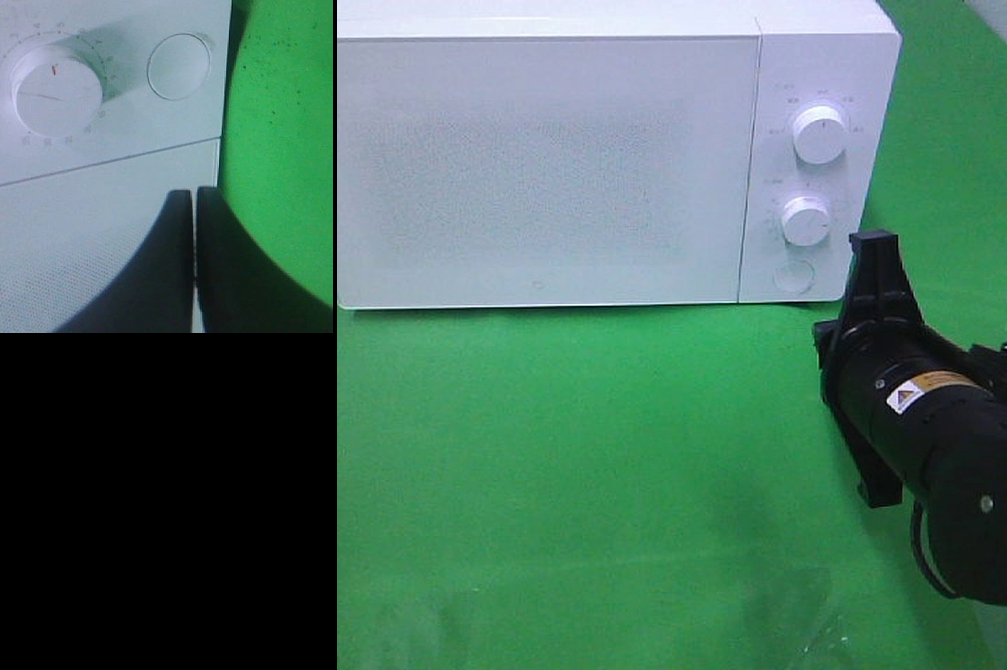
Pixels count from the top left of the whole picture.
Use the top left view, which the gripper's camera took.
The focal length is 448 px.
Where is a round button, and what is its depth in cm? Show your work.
Pixel: (178, 67)
Edges: (178, 34), (178, 99)
Size in pixels = 99 - 34 = 65 px
Physical size ≈ 3.4 cm
Depth = focal length * physical size / size in pixels = 448 * 3.4 / 65 = 23.4 cm
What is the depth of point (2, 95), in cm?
19.3
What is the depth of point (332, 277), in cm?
19.2
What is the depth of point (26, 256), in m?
0.234
